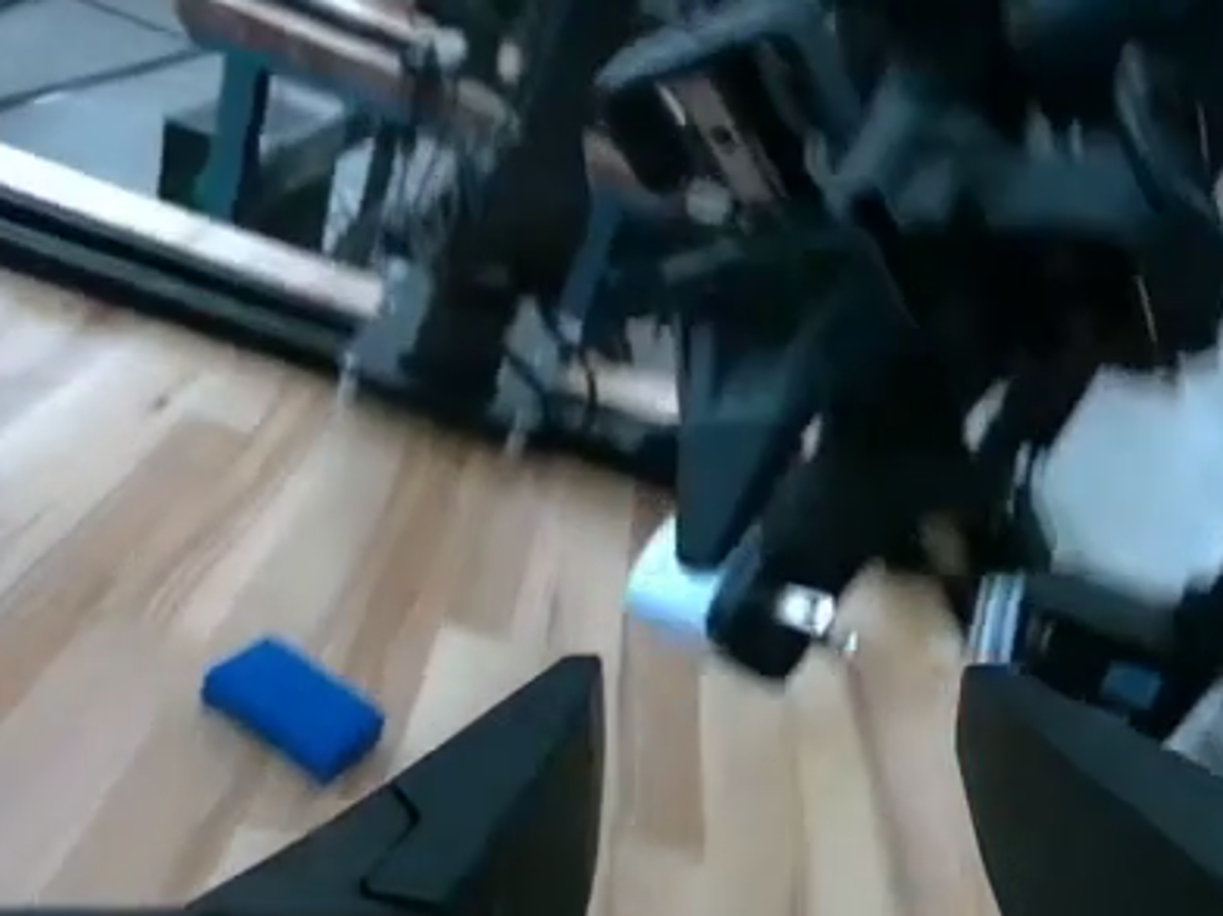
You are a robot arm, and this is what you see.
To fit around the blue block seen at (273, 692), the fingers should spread 3.4 cm.
